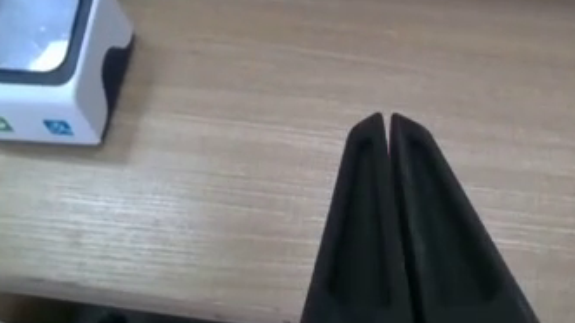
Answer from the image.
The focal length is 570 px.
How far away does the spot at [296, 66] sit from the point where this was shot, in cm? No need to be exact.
46 cm
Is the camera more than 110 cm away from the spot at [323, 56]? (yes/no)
no
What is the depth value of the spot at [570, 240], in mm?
376 mm
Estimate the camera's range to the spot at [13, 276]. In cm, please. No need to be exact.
40 cm
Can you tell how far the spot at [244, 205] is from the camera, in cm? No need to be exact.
41 cm
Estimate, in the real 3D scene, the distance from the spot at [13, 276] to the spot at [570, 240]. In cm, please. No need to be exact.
38 cm
